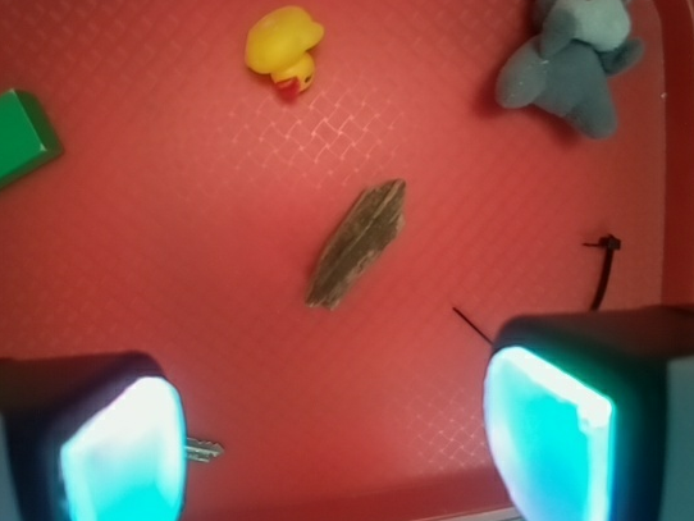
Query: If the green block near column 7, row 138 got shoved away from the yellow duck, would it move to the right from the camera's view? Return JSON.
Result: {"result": "no"}
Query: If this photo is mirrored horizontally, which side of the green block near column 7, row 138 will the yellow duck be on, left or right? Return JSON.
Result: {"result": "left"}
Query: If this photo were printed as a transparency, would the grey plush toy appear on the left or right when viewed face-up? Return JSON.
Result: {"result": "right"}
